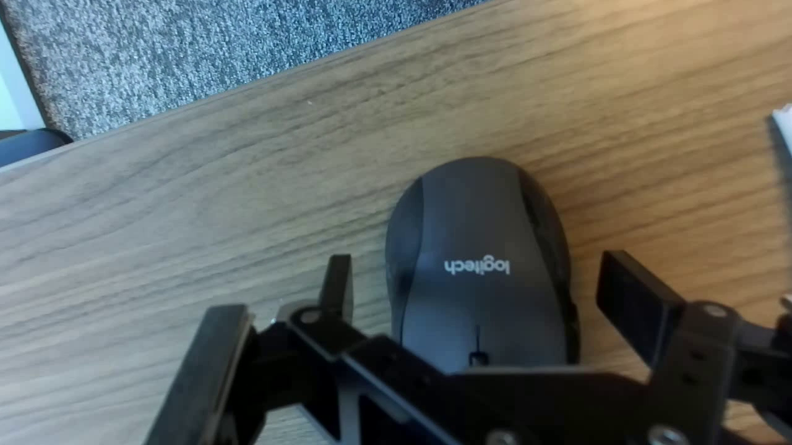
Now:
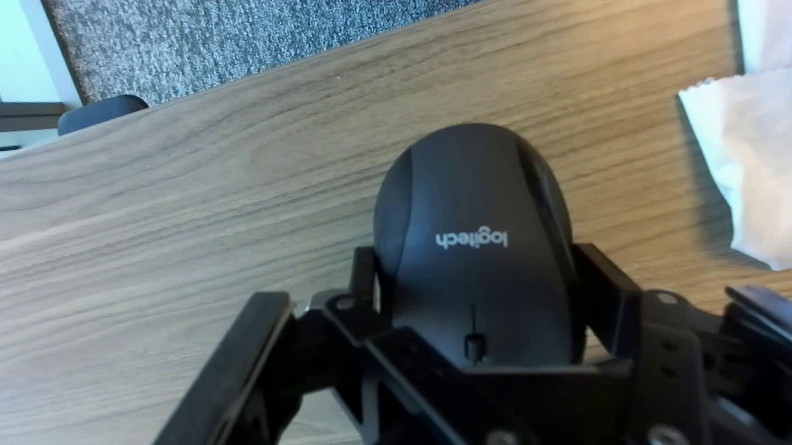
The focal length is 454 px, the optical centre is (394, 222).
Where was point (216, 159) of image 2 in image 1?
[152, 211]
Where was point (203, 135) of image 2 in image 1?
[135, 181]
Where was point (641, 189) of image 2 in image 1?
[720, 242]
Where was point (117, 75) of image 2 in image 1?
[85, 99]
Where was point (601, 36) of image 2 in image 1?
[663, 40]
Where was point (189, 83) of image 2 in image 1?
[162, 106]
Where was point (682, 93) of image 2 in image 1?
[777, 113]
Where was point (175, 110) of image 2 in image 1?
[95, 150]
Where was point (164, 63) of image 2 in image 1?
[135, 85]
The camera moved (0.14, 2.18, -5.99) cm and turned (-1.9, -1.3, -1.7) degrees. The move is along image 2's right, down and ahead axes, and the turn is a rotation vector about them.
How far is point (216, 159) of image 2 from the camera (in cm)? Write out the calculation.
Same point in image 1: (152, 211)
Lens distortion: small
Corrected for the turn = (152, 211) rotated by (1.9, 1.3, 1.7) degrees = (165, 189)
Disparity in x = 165 - 216 = -51 px
Pixels from centre = 165 - 394 = -229 px
Depth = (focal length · move right - pixels from centre · move ahead) / disparity = (454 · 0.14 - (-229) · (-5.99)) / (-51) = (63.56 - 1371.71) / (-51) = -1308.15 / (-51) = 25.7 cm
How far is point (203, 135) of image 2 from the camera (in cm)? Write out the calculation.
Same point in image 1: (135, 181)
Lens distortion: small
Corrected for the turn = (135, 181) rotated by (1.9, 1.3, 1.7) degrees = (149, 159)
Disparity in x = 149 - 203 = -54 px
Pixels from centre = 149 - 394 = -245 px
Depth = (focal length · move right - pixels from centre · move ahead) / disparity = (454 · 0.14 - (-245) · (-5.99)) / (-54) = (63.56 - 1467.55) / (-54) = -1403.99 / (-54) = 26.0 cm
